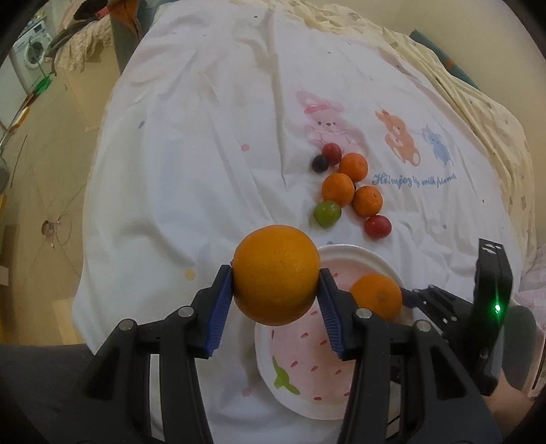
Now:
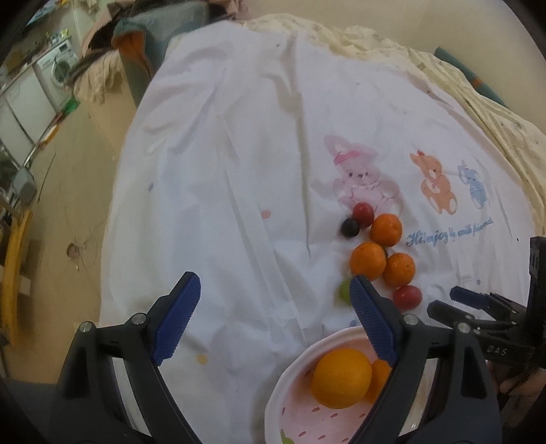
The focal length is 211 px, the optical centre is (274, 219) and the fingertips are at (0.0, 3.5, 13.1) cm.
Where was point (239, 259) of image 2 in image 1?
[221, 182]
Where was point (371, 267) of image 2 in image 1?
[340, 192]
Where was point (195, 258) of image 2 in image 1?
[181, 181]
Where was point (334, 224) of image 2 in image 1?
[306, 159]
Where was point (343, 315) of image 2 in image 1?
[319, 235]
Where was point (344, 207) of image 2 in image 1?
[314, 147]
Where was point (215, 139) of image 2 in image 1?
[198, 88]
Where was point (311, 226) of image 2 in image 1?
[285, 159]
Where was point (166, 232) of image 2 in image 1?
[154, 159]
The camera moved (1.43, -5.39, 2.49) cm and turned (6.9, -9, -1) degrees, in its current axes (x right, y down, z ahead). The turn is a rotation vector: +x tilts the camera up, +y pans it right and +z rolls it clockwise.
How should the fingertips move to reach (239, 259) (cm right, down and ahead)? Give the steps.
Match in image 1: (221, 182)
Lens distortion: small
Without the rotation = (221, 182) rotated by (-6.9, 9, 1) degrees = (256, 208)
Disparity in y = 208 − 259 = -51 px
Pixels from centre = 208 − 219 = -11 px
Depth = (focal length × move down − pixels from centre × move ahead) ÷ disparity = (211 × (-5.39) − (-11) × 2.49) ÷ (-51) = (-1137.29 − (-27.39)) ÷ (-51) = -1109.9 ÷ (-51) = 21.8 cm
Right of the camera = (x − centre x) × depth ÷ focal length = (239 − 274) × 21.8 ÷ 211 = -3.6 cm
Down from the camera = (y − centre y) × depth ÷ focal length = (259 − 219) × 21.8 ÷ 211 = 4.1 cm
Offset = (right, down, depth) − fingertips = (-3.6, 4.1, 21.8) − (0.0, 3.5, 13.1) = (-3.6, 0.6, 8.7) cm
Between the fingers? no
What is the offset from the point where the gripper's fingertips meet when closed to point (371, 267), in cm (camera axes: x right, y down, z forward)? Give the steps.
Match in image 1: (340, 192)
Lens distortion: too large to triangulate
Depth by eye ≈ 20.8 cm
Right of the camera ≈ 10.5 cm
Down from the camera ≈ 5.3 cm
Offset = (right, down, depth) − fingertips = (10.5, 5.3, 20.8) − (0.0, 3.5, 13.1) = (10.5, 1.8, 7.7) cm
Between the fingers? no
